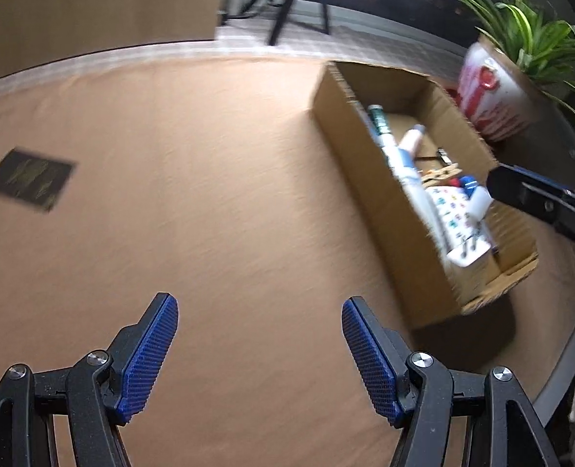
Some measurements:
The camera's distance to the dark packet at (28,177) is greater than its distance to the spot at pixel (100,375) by 4.8 inches.
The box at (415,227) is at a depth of 7.9 inches.
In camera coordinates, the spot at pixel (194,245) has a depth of 8.2 inches.
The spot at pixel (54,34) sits 9.0 inches from the camera.
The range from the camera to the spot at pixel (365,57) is 17.0 inches.
